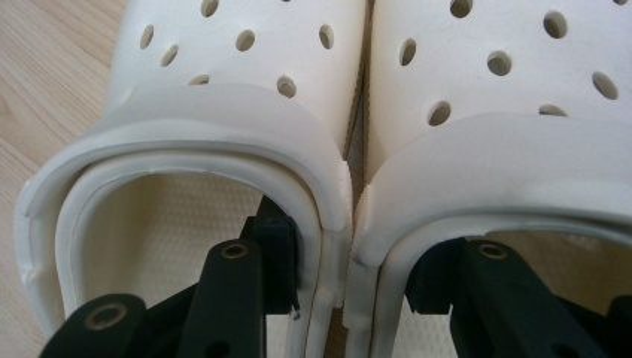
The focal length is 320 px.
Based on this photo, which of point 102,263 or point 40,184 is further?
point 102,263

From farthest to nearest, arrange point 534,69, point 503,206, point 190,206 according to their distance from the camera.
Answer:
1. point 190,206
2. point 534,69
3. point 503,206

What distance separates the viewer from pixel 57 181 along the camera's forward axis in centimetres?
6.2

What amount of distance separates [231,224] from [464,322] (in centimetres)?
12.1

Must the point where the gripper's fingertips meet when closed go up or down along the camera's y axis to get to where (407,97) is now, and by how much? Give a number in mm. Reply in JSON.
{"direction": "up", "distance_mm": 31}

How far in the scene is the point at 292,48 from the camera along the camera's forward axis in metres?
0.086

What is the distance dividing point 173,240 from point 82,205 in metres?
0.104

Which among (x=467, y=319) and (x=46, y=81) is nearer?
(x=467, y=319)

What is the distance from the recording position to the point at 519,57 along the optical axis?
0.085 meters

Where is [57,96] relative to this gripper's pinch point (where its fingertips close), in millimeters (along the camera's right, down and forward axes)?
(-153, -55, 67)

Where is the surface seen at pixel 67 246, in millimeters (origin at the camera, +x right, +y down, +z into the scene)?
(-56, 15, 72)

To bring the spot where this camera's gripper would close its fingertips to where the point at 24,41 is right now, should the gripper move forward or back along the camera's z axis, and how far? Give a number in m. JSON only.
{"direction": "forward", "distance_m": 0.072}

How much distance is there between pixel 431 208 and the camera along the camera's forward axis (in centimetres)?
6.2

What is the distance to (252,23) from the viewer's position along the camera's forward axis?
8.8cm

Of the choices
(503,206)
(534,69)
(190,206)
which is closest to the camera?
(503,206)

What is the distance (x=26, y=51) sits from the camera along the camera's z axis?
0.602 feet

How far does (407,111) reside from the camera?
0.090m

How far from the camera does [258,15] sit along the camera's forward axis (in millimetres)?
90

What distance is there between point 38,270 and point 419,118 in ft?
0.325

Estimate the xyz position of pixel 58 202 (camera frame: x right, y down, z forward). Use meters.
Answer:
(-0.053, 0.005, 0.066)

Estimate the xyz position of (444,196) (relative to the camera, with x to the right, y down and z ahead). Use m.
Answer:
(0.025, 0.003, 0.061)

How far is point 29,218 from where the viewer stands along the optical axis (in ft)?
0.216

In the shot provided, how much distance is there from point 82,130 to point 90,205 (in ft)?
0.451

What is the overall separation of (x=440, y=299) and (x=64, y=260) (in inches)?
3.46

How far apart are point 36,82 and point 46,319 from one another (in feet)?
0.529

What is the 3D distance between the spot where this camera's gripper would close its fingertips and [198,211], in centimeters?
8.6

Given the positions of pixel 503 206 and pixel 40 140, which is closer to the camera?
pixel 503 206
